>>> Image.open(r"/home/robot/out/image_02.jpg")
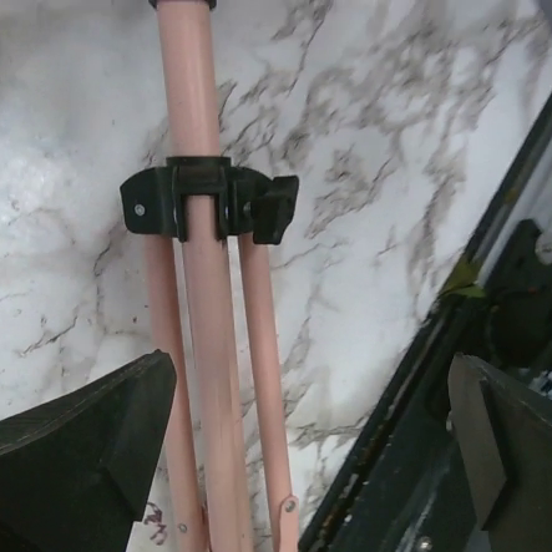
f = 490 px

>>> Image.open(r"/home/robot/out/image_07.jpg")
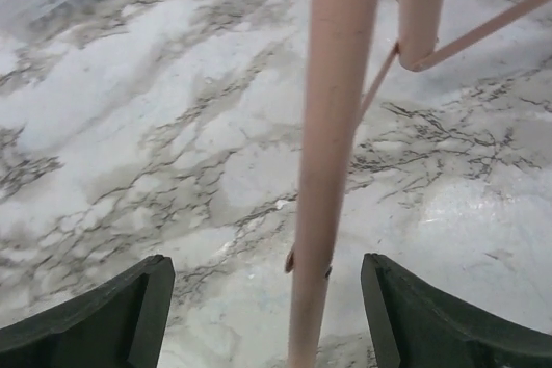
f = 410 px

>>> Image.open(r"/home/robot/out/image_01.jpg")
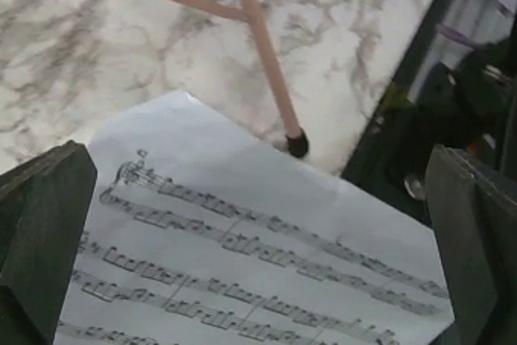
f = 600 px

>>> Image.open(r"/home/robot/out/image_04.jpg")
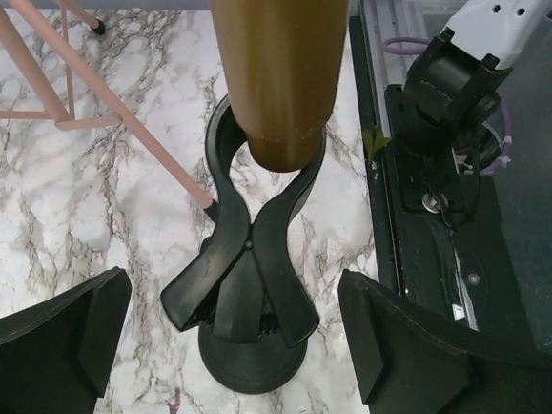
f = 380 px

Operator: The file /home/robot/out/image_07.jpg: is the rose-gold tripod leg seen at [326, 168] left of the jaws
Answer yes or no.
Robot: No
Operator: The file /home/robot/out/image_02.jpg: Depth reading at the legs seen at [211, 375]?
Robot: 18.6 centimeters or so.
